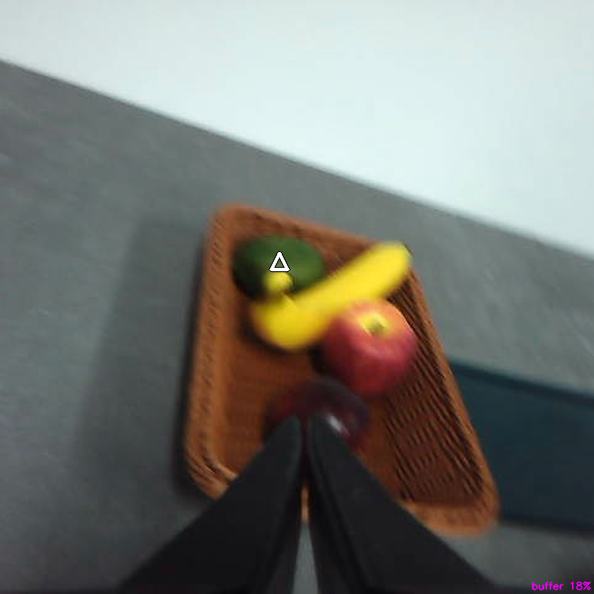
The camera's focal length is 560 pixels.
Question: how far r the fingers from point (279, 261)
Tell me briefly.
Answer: The gap between the jaw tips and point (279, 261) is about 34.6 centimetres.

